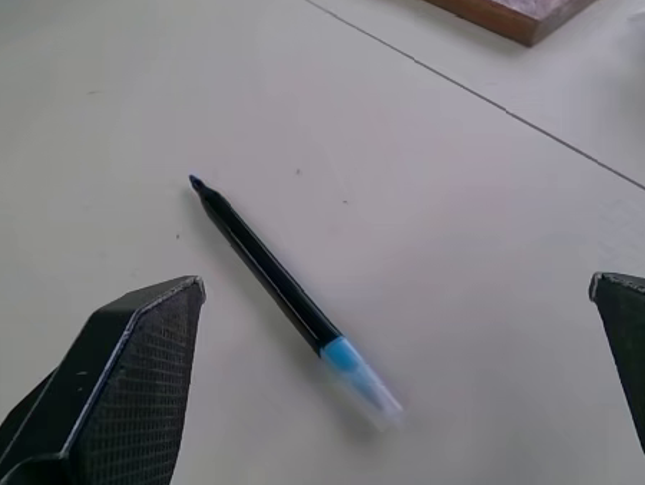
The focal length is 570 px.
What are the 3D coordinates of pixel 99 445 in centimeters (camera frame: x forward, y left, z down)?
(6.1, 2.5, 2.3)

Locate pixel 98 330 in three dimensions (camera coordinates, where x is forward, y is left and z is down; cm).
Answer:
(7.3, 2.9, 1.2)

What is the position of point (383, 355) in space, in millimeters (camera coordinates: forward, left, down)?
(188, -20, 38)

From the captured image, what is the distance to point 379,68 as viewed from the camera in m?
0.31

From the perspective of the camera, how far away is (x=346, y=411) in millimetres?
174

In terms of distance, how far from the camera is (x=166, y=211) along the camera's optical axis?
239 millimetres

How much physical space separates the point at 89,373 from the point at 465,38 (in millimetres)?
301

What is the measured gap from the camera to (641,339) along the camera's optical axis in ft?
0.29

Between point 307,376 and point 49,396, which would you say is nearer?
point 49,396

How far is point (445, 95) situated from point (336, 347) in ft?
0.55

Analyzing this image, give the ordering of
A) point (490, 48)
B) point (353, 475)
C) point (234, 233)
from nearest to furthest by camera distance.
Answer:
1. point (353, 475)
2. point (234, 233)
3. point (490, 48)

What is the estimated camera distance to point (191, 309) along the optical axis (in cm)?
9.8

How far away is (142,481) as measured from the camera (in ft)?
0.23

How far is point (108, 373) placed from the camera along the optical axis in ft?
0.21

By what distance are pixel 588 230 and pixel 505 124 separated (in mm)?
74

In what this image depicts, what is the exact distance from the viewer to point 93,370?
65 millimetres

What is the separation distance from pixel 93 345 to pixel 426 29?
29.9 centimetres

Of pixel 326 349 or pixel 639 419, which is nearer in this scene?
pixel 639 419

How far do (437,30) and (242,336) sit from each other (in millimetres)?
217

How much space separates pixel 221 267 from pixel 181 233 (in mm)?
26

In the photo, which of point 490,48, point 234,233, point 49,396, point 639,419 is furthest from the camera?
point 490,48

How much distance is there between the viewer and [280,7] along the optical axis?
1.166ft
